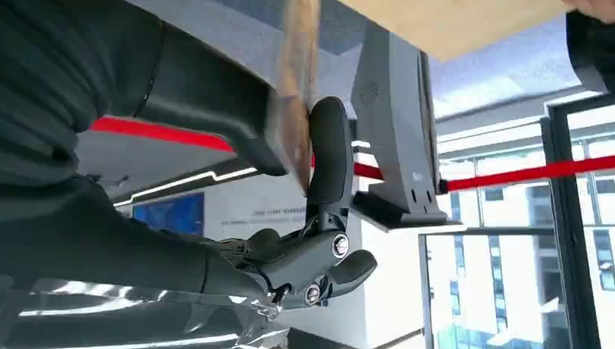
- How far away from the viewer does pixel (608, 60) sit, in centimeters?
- 49.7 centimeters
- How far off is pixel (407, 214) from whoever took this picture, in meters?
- 1.148 meters
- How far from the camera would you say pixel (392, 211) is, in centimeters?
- 117.5 centimeters
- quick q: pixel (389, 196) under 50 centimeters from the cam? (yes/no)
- no
